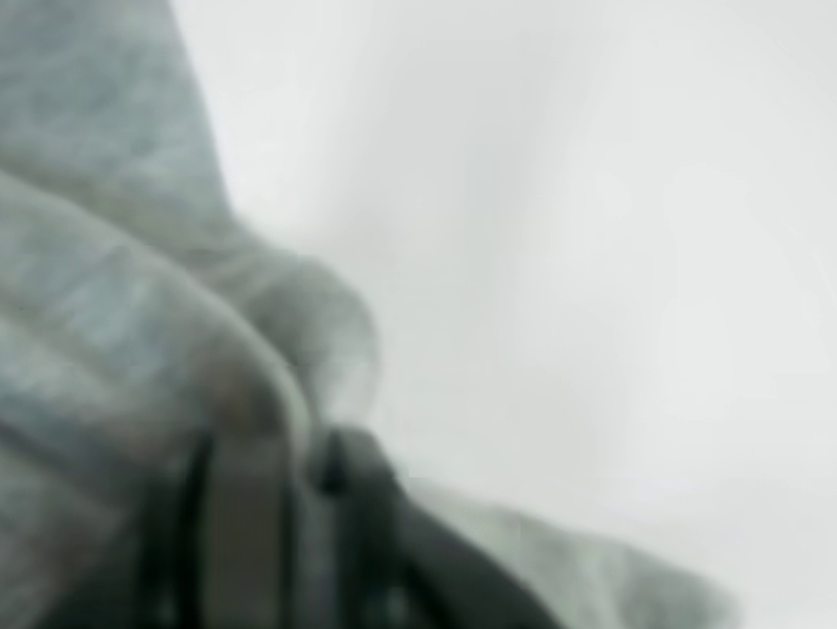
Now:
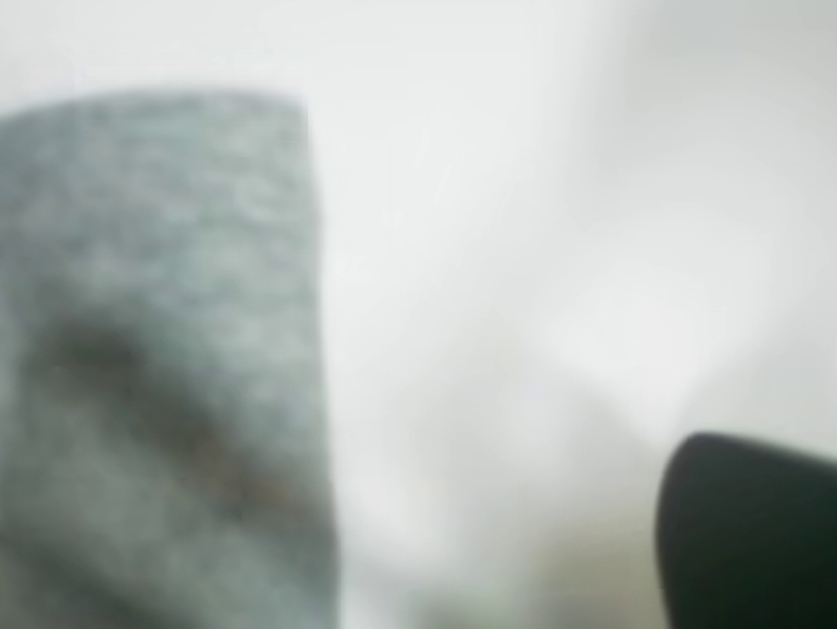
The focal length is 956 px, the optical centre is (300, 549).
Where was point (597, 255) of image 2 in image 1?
out of view
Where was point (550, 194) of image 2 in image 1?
out of view
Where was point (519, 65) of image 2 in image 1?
out of view
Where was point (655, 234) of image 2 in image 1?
out of view
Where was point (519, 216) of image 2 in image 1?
out of view
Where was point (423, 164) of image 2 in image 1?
out of view
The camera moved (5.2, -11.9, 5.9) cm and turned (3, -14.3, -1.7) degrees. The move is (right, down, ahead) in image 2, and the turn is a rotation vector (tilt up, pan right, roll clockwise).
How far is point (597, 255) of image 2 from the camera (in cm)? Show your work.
In image 1: out of view, so can't triangulate
Depth by eye ≈ 15.2 cm
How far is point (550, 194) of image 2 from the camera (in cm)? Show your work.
In image 1: out of view, so can't triangulate
Depth by eye ≈ 15.3 cm
